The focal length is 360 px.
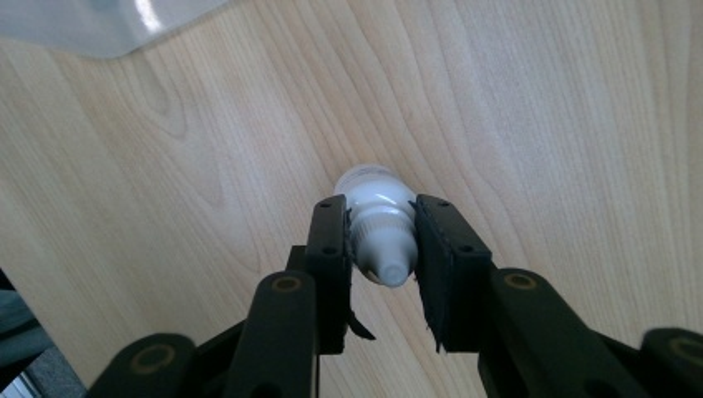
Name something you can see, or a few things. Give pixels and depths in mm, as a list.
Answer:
- wooden table [538,125]: 173 mm

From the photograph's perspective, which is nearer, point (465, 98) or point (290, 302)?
point (290, 302)

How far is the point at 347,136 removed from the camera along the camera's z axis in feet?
0.567

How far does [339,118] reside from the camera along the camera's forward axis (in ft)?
0.561

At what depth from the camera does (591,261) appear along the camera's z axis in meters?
0.188

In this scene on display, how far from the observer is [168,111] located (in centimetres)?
16.9

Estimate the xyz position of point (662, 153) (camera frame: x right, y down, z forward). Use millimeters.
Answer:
(154, -22, 177)

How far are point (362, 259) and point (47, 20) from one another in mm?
180

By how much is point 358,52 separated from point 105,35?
0.375ft

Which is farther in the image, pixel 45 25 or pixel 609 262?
pixel 609 262

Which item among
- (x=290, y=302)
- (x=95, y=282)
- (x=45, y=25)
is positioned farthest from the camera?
(x=95, y=282)

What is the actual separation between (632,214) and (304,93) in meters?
0.176

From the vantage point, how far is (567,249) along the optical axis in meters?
0.187

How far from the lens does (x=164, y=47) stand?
163 millimetres

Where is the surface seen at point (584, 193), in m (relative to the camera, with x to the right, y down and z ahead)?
(0.118, -0.003, 0.180)

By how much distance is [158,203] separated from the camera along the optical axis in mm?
178

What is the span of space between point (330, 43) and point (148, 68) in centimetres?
8.5

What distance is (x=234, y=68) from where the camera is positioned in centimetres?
16.5
